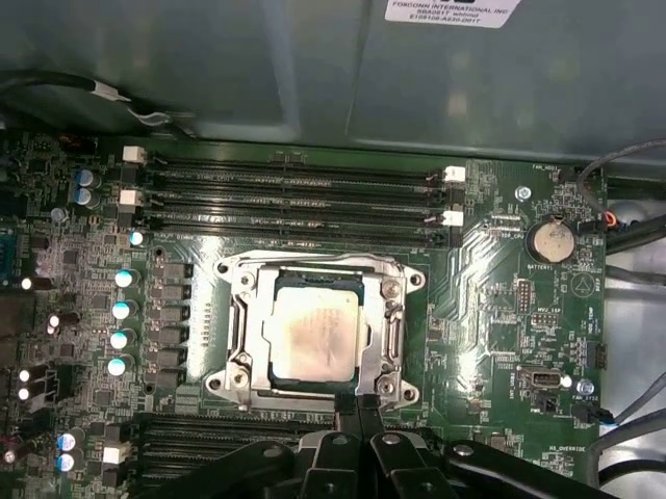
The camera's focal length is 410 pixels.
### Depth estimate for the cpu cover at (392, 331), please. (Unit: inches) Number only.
7.7

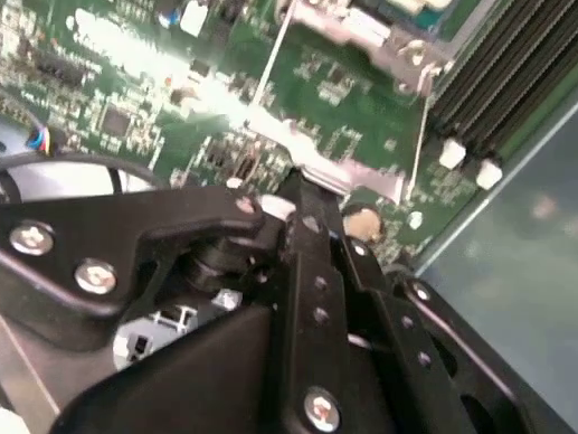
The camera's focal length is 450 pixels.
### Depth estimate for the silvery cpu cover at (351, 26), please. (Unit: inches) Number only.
6.5

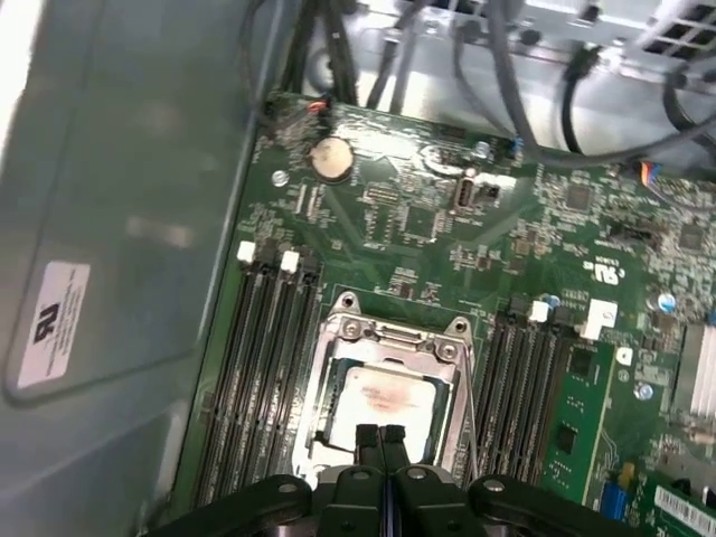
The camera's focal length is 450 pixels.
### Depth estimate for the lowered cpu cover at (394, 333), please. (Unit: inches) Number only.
8.3

